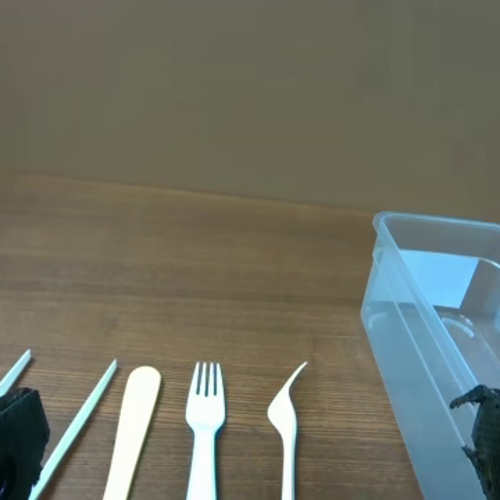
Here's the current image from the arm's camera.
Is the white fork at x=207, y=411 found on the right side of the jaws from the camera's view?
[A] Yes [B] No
[B] No
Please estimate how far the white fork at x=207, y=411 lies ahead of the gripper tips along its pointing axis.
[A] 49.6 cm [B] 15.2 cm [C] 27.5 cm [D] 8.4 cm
[B] 15.2 cm
